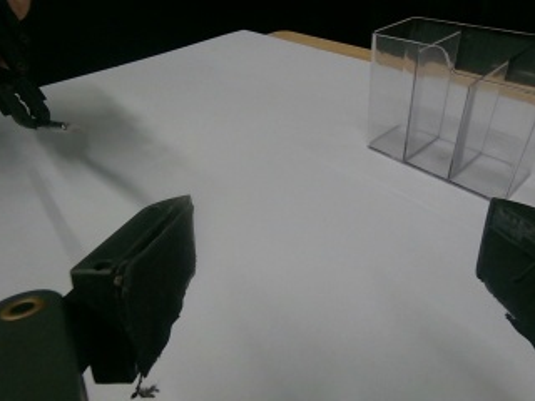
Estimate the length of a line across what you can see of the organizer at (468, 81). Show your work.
Real size ≈ 12.1 cm
Opposite edges: (457, 184), (480, 26)
Apparent size = √((480 − 457)² + (184 − 26)²) = 160 px
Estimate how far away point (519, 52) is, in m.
0.268
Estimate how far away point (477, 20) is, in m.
1.472
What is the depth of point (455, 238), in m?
0.244
